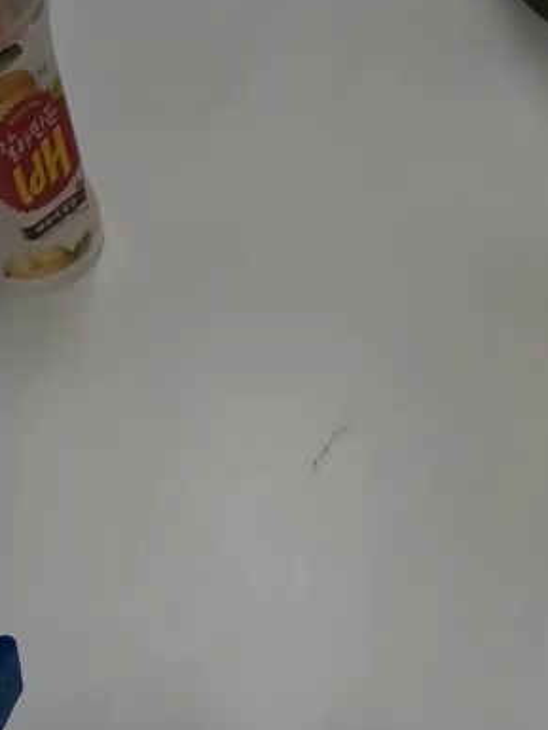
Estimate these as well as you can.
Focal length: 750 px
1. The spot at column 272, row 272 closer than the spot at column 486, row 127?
Yep.
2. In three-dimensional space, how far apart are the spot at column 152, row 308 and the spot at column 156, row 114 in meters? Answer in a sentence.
The spot at column 152, row 308 and the spot at column 156, row 114 are 0.123 m apart.
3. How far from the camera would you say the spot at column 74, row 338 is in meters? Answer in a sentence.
Along the camera's viewing axis, the spot at column 74, row 338 is 0.363 m out.
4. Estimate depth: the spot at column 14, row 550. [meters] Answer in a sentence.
The spot at column 14, row 550 appears at a camera distance of 0.314 m.
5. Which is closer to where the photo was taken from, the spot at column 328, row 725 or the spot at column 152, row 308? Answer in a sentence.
Comparing the spot at column 328, row 725 and the spot at column 152, row 308, the smaller distance from the camera belongs to the spot at column 328, row 725.
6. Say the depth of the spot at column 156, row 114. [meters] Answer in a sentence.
The distance between the camera and the spot at column 156, row 114 comes out to 0.429 m.
